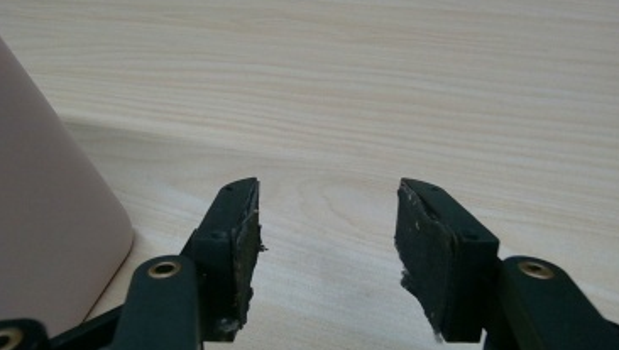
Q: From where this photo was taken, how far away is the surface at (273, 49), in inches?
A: 11.8 in
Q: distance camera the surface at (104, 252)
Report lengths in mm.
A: 163 mm
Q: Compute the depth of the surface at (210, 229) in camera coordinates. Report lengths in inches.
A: 3.0 in
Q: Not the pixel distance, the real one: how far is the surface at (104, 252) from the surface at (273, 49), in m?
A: 0.205 m
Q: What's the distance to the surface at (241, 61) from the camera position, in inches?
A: 11.5 in
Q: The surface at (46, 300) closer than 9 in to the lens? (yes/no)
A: yes
